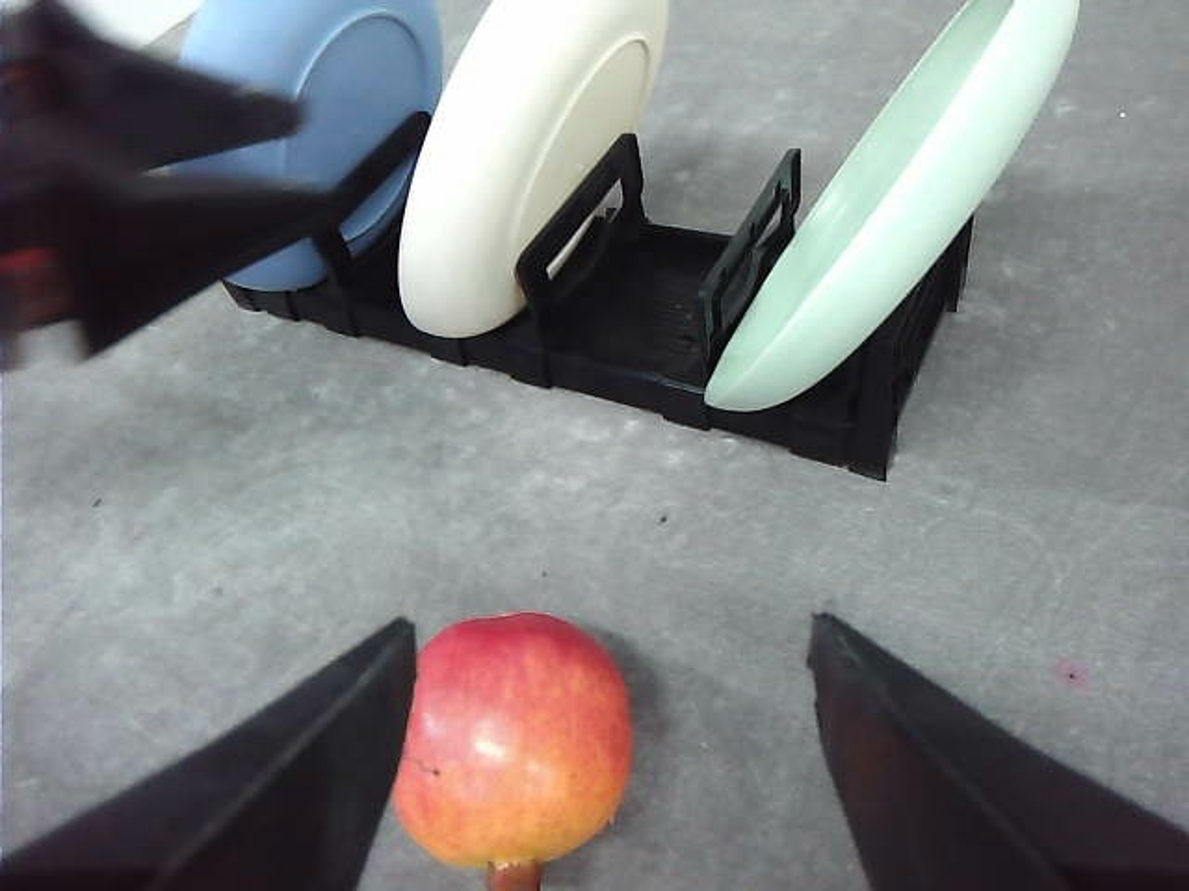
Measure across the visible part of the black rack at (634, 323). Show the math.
True size ≈ 13.0 cm
Opposite edges: (568, 389), (635, 140)
Apparent size = √((635 - 568)² + (389 - 140)²) = 258 px
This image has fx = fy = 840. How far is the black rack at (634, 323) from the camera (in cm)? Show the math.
Depth = focal length · true size / apparent size = 840 · 13.0 / 258 = 42.3 cm
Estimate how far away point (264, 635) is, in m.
0.360
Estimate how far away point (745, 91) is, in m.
0.558
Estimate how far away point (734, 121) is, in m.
0.539
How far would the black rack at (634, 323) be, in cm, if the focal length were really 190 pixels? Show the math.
Depth = focal length · true size / apparent size = 190 · 13.0 / 258 = 9.6 cm
